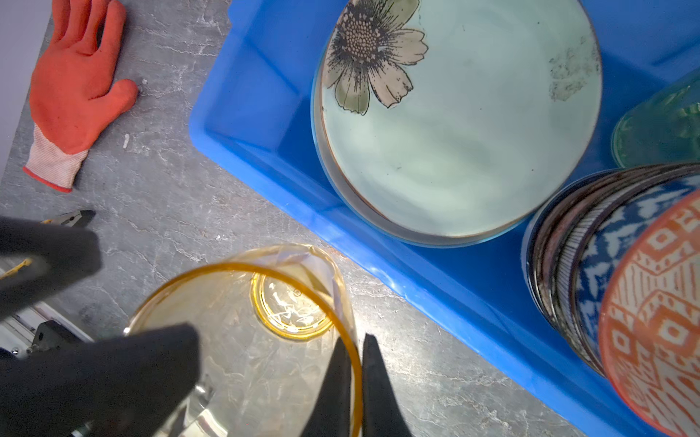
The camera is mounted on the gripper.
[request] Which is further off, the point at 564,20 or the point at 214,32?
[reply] It's the point at 214,32.
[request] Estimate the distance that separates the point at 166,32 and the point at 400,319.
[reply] About 391 mm, straight-line.
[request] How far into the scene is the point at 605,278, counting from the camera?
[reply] Maybe 101 mm.
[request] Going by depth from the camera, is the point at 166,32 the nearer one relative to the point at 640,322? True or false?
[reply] False
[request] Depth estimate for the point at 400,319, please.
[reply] Depth: 244 mm.
